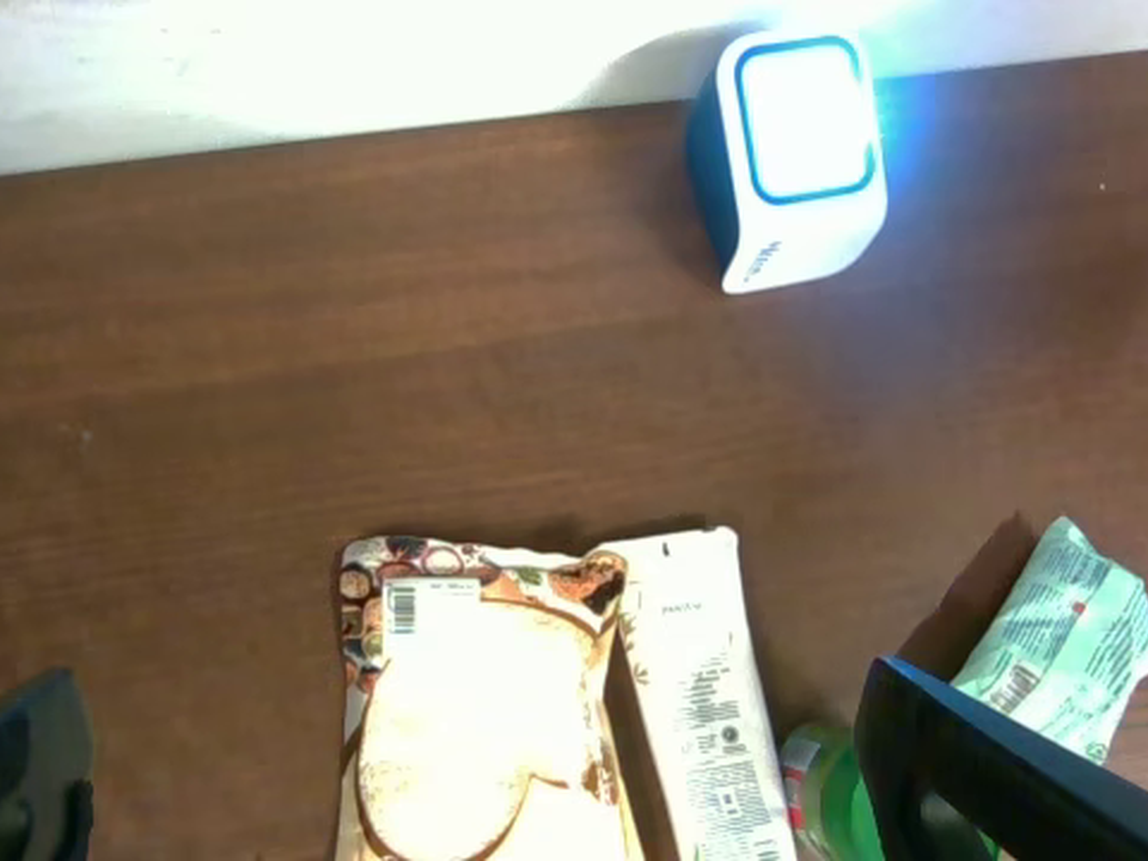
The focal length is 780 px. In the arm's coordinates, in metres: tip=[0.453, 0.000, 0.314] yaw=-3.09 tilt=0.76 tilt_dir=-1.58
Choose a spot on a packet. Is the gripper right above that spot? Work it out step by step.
Packet: at (479, 778)
Spot straight below the gripper: (443, 679)
Error right in the image ≈ 0.019 m
Error up in the image ≈ -0.046 m
Image right, in the arm's axes = (cos(yaw), sin(yaw)) = (cos(-3.09), sin(-3.09)) = (-0.999, -0.052)
Image up, in the arm's axes = (-sin(yaw), cos(yaw)) = (0.052, -0.999)
Move = error right × image right + error up × image up = 0.019 × (-0.999, -0.052) + (-0.046) × (0.052, -0.999) = (-0.021, 0.045) m
Target = tip + move = (0.453, 0.000) + (-0.021, 0.045) = (0.432, 0.045) m
Distance to move = √((-0.021)² + 0.045²) = 0.050 m
Lined up (within 0.02 m)? 0.050 ≥ 0.02, so no
